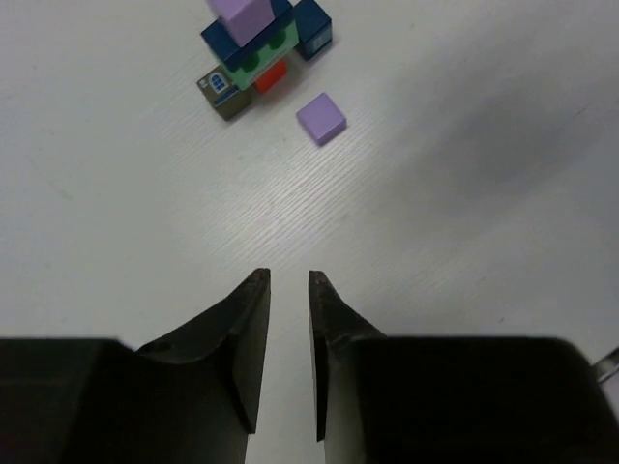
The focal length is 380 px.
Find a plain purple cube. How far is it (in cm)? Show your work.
Position in the image: (321, 118)
Edges: (309, 103), (334, 135)
Apparent span = √((334 − 309)² + (135 − 103)²) = 41 px
Physical span ≈ 3.3 cm
Distance from the camera = focal length × physical span ÷ apparent span = 380 × 3.3 ÷ 41 = 30.6 cm
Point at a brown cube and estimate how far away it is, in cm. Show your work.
Position in the image: (228, 101)
Edges: (211, 72), (241, 111)
Apparent span = √((241 − 211)² + (111 − 72)²) = 49 px
Physical span ≈ 3.8 cm
Distance from the camera = focal length × physical span ÷ apparent span = 380 × 3.8 ÷ 49 = 29.5 cm
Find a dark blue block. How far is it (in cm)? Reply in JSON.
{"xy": [216, 36], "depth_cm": 25.5}
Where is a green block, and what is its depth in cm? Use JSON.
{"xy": [284, 41], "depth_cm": 27.7}
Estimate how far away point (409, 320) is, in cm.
30.4
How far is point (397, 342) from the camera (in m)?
0.03
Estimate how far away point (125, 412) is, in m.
0.03
